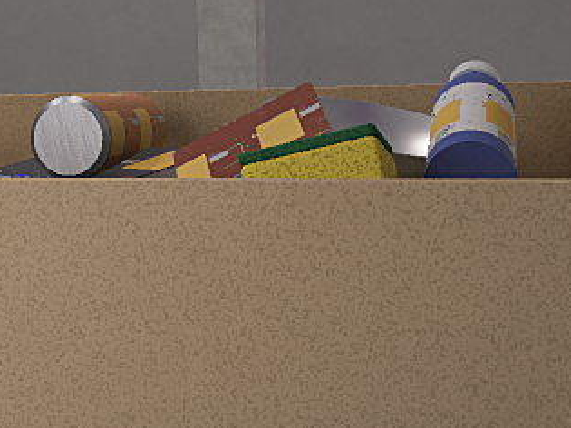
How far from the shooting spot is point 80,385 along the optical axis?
47.1 cm

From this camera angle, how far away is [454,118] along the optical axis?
2.016 feet

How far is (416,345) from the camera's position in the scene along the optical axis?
44.4cm

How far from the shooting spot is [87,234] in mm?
456

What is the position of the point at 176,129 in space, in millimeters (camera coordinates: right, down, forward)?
(-82, -64, 846)

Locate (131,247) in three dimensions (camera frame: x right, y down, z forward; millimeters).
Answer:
(-63, 14, 454)

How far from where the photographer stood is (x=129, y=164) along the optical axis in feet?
2.32

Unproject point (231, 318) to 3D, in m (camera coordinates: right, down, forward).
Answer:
(-0.022, 0.042, 0.454)

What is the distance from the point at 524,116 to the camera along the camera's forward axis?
0.81 m

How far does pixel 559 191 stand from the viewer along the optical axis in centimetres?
42.4

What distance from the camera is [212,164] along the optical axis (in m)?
0.61

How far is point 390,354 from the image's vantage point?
44.6 cm
